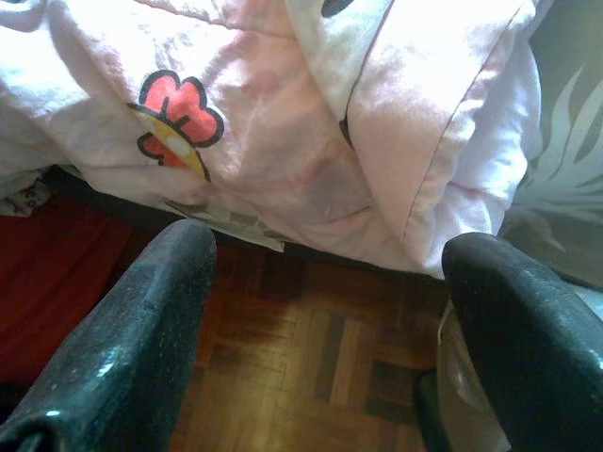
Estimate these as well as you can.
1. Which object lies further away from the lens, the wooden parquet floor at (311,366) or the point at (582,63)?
Farther: the wooden parquet floor at (311,366)
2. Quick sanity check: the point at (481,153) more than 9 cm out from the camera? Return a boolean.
true
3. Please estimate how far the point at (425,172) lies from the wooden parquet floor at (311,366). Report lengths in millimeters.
approx 495 mm
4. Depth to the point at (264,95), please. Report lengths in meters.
That's 0.214 m.
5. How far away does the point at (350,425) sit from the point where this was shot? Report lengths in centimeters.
I'd estimate 54.2 cm.
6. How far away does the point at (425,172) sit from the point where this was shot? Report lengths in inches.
The depth is 5.7 in.
